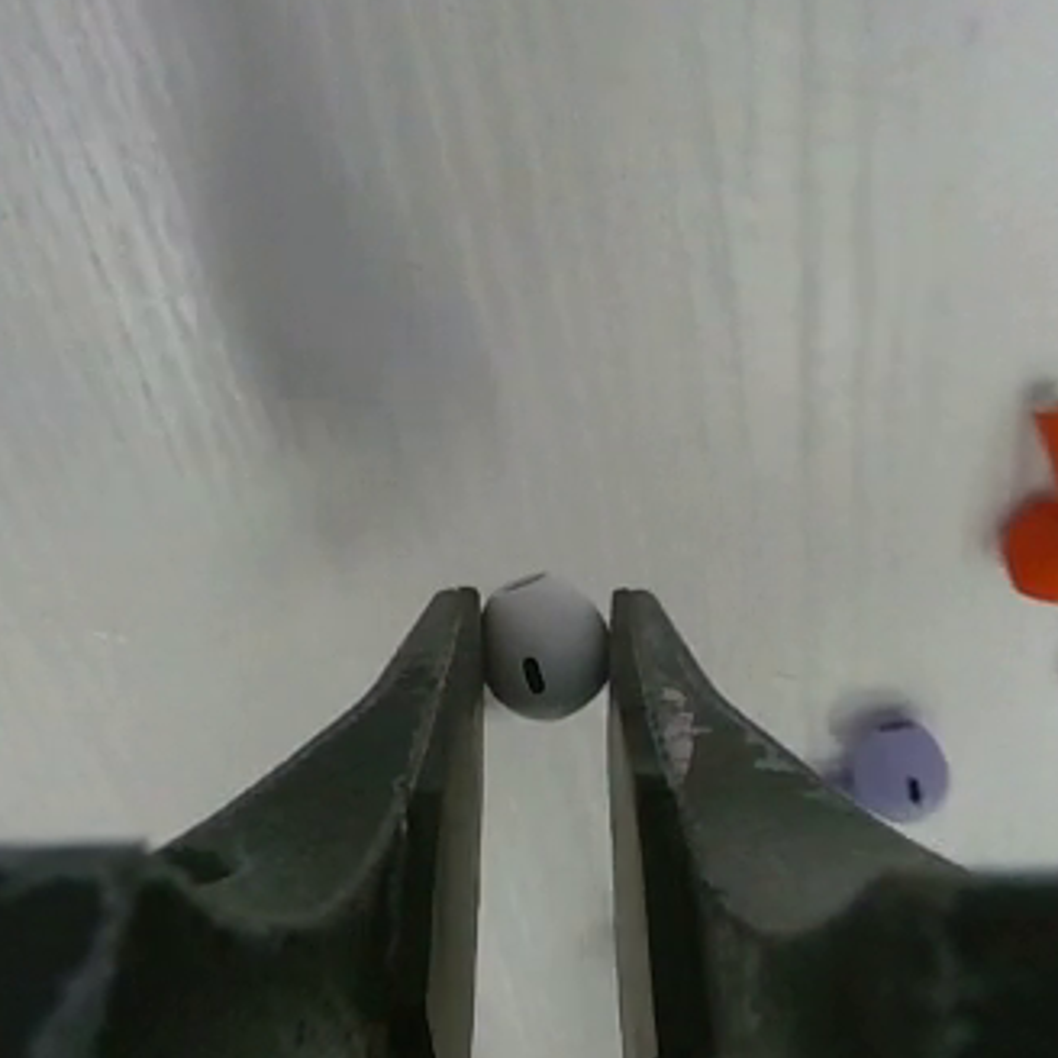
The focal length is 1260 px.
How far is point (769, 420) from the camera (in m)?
0.175
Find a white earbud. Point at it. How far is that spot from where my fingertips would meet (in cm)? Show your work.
Where the fingertips would meet: pixel (544, 612), depth ~ 14.9 cm
White earbud: pixel (540, 630), depth ~ 13.9 cm
Ahead = object depth - fingertip depth = 13.9 - 14.9 = -1.0 cm
Right of the fingertips ~ 0.0 cm
Down from the fingertips ~ 0.1 cm
Distance = sqrt(ahead**2 + right**2 + down**2) = sqrt((-1.0)**2 + 0.0**2 + 0.1**2) = 1.0 cm
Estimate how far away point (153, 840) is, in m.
0.196
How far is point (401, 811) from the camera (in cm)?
8.3
